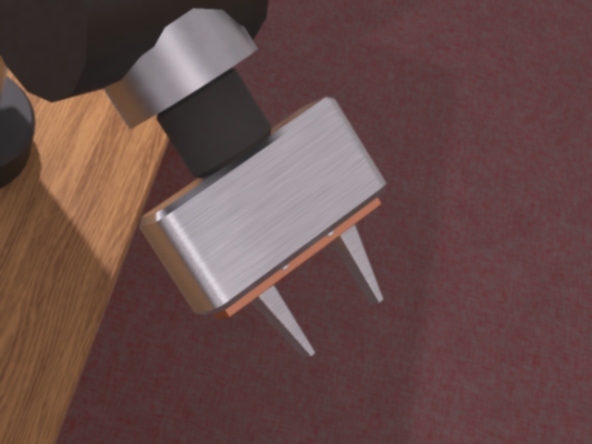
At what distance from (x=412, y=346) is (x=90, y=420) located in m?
0.516

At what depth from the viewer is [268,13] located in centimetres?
259.0

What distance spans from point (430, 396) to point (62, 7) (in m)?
1.418

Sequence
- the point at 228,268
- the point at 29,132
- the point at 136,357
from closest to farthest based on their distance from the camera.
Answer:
the point at 228,268, the point at 29,132, the point at 136,357

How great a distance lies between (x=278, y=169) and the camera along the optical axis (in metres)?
0.765

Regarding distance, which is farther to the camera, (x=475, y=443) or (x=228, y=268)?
(x=475, y=443)

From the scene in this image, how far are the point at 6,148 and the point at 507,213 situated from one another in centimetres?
140.6

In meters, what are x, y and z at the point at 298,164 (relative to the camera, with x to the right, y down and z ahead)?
(0.001, -0.032, 0.770)

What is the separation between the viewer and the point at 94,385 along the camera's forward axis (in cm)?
188.7

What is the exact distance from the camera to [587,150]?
256.3cm

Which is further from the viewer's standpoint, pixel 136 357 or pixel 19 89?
pixel 136 357

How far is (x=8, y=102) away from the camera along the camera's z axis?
3.726 feet

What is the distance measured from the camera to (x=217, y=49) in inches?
28.87

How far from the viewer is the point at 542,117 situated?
2.597 metres

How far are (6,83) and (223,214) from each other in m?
0.462

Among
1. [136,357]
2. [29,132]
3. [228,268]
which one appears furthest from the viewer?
[136,357]

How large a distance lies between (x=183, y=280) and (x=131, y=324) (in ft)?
4.078

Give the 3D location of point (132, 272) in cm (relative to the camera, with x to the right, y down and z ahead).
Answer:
(-23.8, 7.4, 204.9)

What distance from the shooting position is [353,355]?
2.052 metres

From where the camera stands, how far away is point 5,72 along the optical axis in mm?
1080

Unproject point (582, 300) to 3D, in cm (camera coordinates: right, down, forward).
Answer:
(46.4, 12.7, 227.3)

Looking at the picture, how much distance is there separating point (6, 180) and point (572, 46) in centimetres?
188.1
